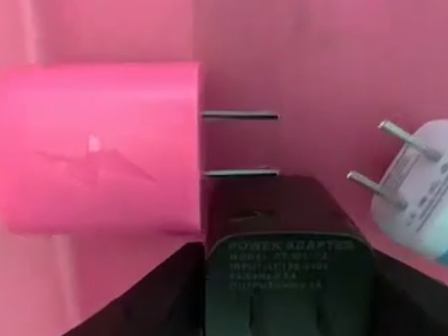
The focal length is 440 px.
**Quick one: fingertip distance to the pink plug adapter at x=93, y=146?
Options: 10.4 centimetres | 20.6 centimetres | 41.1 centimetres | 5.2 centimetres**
5.2 centimetres

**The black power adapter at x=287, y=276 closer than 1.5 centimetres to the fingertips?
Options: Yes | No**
No

